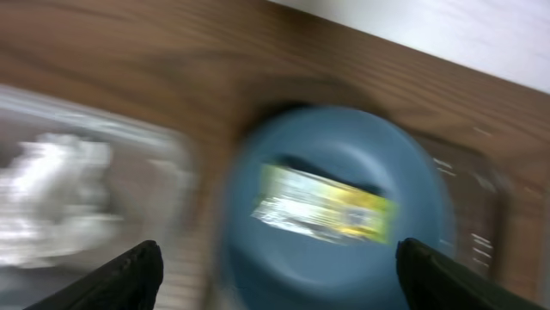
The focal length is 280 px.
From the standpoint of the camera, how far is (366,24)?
0.29m

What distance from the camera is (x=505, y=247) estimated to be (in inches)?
12.27

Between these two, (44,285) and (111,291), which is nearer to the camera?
(111,291)

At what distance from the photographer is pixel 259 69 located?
0.28 m

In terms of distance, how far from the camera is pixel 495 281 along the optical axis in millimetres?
303

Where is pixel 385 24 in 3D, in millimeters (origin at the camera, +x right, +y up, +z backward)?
(112, 136, -287)

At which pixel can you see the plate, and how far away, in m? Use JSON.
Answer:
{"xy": [345, 250], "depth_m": 0.277}

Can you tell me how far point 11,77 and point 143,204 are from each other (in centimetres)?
15.9

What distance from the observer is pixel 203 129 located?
10.48 inches

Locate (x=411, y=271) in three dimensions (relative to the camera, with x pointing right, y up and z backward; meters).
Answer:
(0.042, -0.036, -0.086)

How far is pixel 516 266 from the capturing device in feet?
1.02

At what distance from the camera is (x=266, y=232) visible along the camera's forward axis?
0.869 feet

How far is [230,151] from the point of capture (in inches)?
10.53

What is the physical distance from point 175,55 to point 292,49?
0.385 feet

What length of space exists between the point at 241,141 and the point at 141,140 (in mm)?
92

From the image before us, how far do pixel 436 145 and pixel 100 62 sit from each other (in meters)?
0.35

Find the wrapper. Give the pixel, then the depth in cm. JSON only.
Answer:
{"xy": [326, 202], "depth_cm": 25.4}

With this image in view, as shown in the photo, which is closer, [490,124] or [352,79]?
[352,79]

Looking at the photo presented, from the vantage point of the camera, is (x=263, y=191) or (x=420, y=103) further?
(x=420, y=103)
